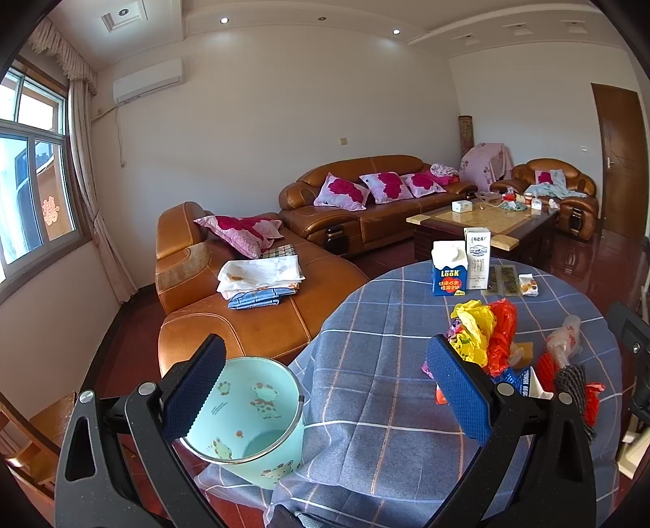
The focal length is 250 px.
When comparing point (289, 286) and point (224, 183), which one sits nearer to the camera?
point (289, 286)

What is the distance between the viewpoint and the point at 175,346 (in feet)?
2.72

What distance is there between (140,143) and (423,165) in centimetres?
340.2

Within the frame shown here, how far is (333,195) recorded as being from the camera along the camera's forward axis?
2.27m

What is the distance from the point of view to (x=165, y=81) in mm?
1631

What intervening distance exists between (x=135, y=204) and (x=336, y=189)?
207.8 cm

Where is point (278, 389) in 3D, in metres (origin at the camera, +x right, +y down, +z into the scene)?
(-0.088, 0.231, 0.430)

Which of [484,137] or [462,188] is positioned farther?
[484,137]

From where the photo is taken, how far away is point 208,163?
7.315 ft

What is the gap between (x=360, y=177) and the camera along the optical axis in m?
2.60

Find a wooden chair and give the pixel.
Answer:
(37, 439)

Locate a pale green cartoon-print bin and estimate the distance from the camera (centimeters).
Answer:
[252,423], 45.6 centimeters

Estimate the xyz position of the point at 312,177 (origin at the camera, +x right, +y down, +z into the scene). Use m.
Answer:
(-0.139, -0.933, 2.510)

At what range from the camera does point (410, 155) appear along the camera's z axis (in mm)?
3225

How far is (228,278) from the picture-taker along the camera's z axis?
1.02 meters

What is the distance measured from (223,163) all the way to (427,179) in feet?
7.47

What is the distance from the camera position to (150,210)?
206.9cm

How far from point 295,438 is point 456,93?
5209 mm

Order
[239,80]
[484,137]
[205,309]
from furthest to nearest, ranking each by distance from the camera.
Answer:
[484,137], [239,80], [205,309]
